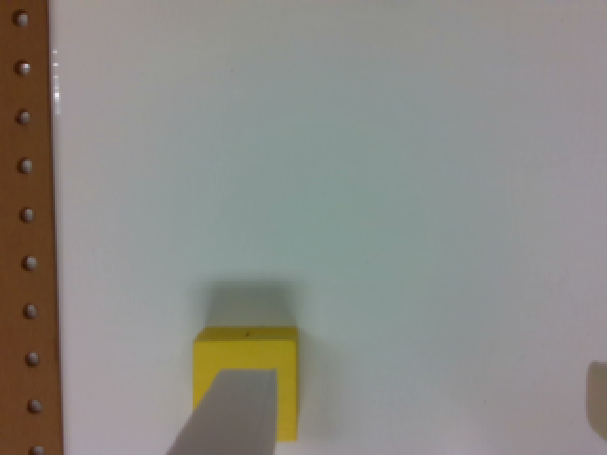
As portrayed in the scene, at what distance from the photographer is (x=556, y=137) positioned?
0.993 feet

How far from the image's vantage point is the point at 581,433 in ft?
1.012

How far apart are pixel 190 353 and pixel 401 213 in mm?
134

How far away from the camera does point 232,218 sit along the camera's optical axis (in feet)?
1.003

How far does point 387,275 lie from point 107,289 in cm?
14.8

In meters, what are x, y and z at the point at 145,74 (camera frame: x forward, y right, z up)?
(0.303, -0.083, 0.078)

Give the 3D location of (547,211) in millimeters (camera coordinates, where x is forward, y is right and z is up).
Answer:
(304, 126, 8)

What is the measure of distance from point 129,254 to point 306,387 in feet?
0.383

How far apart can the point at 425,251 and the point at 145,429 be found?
176mm

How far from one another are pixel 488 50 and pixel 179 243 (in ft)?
0.620

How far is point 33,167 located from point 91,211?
37 mm

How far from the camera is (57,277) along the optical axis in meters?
0.308

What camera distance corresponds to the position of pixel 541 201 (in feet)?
0.997

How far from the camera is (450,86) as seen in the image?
0.990ft

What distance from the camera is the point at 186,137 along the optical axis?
0.304 meters

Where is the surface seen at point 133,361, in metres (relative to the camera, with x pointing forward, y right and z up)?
(0.309, -0.091, -0.071)

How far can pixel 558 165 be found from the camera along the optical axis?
0.995 feet

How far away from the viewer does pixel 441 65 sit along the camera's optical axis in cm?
30.1
